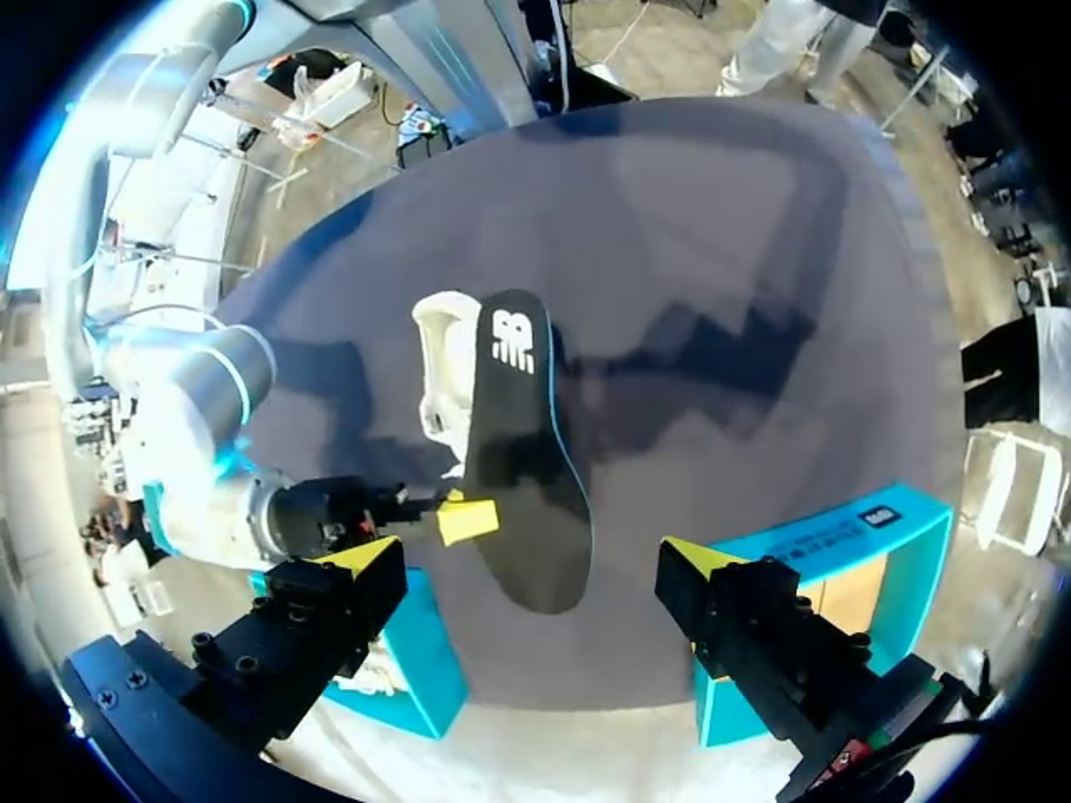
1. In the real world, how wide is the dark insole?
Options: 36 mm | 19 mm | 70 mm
70 mm
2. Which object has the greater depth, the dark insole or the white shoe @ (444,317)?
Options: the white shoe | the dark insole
the white shoe
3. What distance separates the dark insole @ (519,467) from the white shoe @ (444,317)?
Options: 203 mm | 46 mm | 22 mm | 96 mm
203 mm
